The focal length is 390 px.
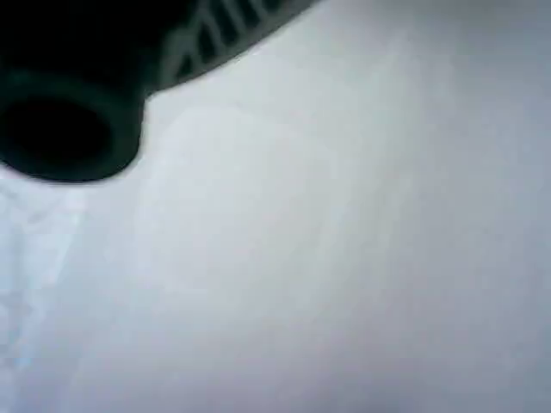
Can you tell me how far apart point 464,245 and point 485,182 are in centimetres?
4.4

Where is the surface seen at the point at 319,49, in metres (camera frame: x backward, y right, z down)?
(-0.240, 0.021, -0.097)

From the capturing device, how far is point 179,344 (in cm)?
26.6

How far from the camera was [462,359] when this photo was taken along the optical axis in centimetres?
27.5

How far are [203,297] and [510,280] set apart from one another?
209mm

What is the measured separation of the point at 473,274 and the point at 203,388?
20.2 cm

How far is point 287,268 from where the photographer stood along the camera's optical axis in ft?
0.85

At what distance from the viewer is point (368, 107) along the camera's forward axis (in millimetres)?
247

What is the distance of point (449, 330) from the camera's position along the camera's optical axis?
0.27 m

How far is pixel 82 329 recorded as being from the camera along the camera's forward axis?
0.859 ft

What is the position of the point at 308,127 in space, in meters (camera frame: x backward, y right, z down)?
(-0.247, 0.015, -0.050)

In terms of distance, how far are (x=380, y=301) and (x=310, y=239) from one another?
66mm

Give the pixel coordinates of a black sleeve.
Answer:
[65,129]

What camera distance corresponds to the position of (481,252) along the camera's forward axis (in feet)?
0.86

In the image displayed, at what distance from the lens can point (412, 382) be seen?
10.87 inches
